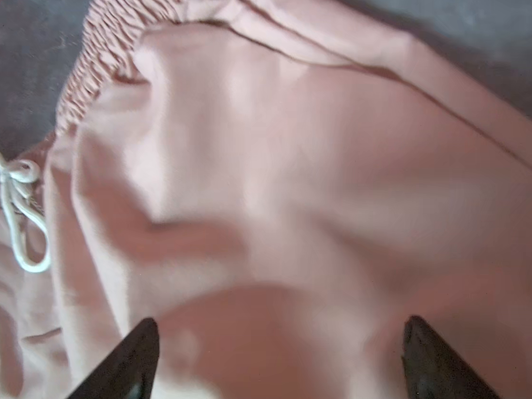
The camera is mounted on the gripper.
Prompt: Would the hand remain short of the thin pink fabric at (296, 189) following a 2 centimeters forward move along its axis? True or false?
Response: true

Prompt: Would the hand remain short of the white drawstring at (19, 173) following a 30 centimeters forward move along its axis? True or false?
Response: false

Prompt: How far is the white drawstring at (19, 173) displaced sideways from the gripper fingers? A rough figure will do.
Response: 17 centimeters left

